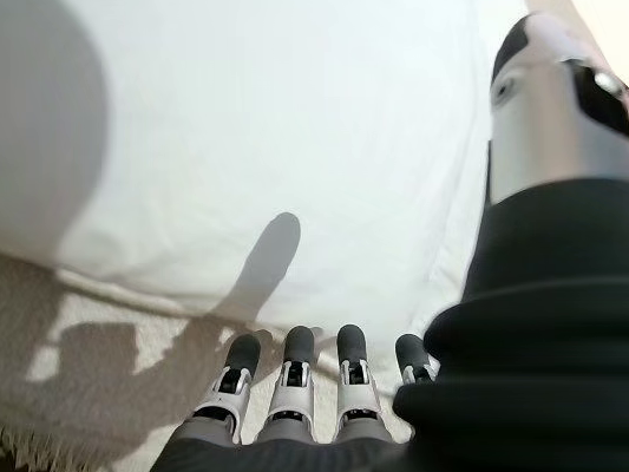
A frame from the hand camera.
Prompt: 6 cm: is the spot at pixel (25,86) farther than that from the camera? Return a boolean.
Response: True

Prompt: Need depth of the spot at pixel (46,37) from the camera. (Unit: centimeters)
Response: 15.0 cm

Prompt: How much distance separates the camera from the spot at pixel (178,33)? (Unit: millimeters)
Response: 191 mm

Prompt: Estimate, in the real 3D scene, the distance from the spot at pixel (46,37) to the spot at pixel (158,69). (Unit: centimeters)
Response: 4.7 cm

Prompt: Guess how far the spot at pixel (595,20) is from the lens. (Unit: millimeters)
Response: 2580 mm

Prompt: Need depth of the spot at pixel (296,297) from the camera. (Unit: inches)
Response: 8.1 in

